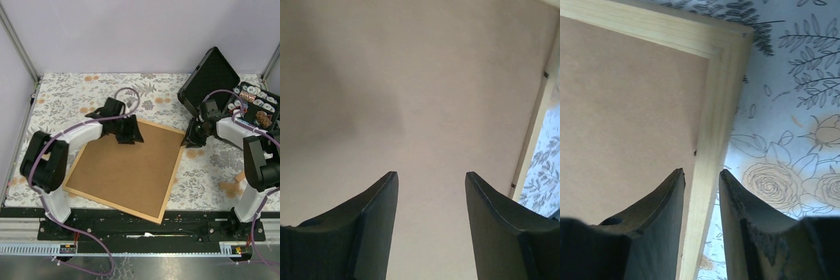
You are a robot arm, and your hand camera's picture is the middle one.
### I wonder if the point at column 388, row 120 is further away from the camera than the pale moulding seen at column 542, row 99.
No

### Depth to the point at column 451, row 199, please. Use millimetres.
Roughly 255 millimetres from the viewpoint.

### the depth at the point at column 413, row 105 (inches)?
I'd say 8 inches.

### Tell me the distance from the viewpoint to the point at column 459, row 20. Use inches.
7 inches or so.

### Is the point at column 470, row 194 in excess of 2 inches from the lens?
Yes

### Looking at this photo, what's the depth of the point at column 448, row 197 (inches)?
About 10 inches.

